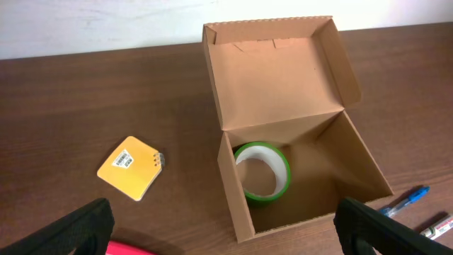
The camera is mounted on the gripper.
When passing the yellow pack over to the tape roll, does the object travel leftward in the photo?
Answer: no
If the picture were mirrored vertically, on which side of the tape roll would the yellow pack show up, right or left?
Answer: left
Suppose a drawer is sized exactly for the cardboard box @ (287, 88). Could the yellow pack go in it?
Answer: yes
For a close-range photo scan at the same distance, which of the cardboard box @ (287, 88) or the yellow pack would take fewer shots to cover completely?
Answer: the yellow pack
